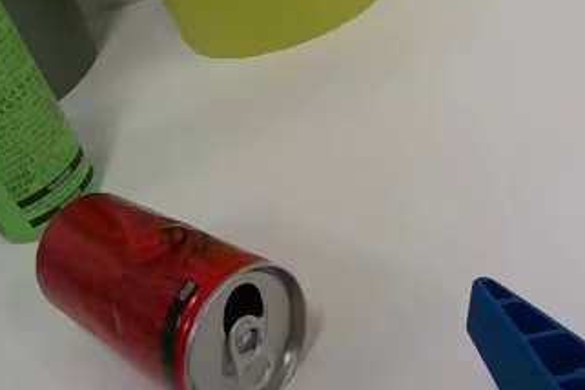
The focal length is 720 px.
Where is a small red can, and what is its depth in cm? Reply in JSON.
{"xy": [223, 330], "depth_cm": 22.4}
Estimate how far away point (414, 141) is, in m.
0.329
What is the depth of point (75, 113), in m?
0.498
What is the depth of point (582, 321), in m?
0.222
